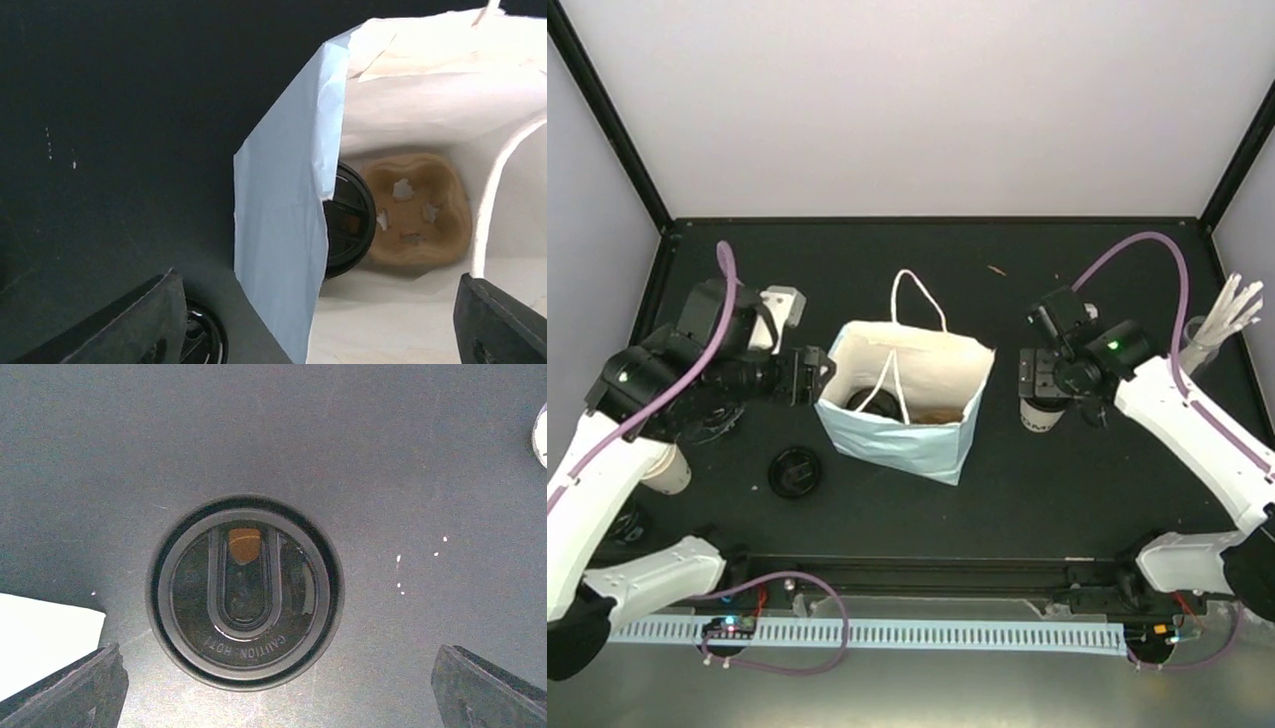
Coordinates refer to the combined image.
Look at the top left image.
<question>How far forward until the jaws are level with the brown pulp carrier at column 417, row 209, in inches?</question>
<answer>10.6 inches</answer>
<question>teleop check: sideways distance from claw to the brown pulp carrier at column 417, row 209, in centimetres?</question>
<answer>9.7 centimetres to the right</answer>
